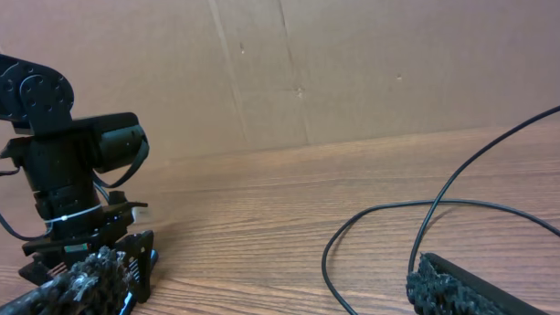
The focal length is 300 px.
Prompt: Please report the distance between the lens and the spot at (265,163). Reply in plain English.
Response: Along the camera's viewing axis, the spot at (265,163) is 25.0in out.

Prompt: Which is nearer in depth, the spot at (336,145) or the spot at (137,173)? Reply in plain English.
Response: Of the spot at (336,145) and the spot at (137,173), the shallower in depth is the spot at (336,145).

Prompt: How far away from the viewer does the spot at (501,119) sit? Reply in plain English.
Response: From where the picture was taken, the spot at (501,119) is about 20.9in away.

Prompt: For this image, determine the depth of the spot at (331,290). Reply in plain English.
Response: In this image, the depth of the spot at (331,290) is roughly 11.9in.

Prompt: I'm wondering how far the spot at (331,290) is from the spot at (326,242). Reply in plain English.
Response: From the spot at (326,242) to the spot at (331,290) it is 3.0in.

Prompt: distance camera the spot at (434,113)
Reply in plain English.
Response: In camera coordinates, the spot at (434,113) has a depth of 22.1in.

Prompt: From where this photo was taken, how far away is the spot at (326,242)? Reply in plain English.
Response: Seen from the camera, the spot at (326,242) lies at a depth of 14.7in.

